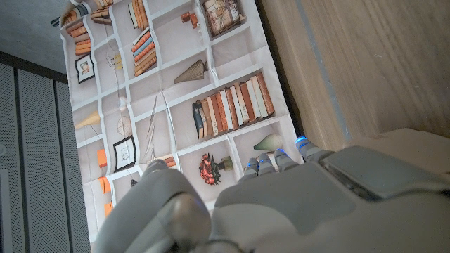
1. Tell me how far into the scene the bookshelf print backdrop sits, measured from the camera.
0.609 m
